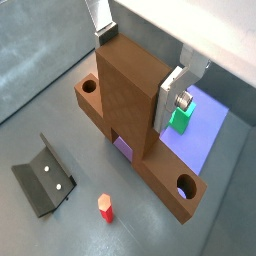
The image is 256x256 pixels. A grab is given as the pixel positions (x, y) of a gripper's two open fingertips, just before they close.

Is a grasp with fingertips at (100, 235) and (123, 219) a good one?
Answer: No

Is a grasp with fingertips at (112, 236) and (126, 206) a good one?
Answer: No

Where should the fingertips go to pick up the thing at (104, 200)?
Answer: [[95, 216], [117, 200]]

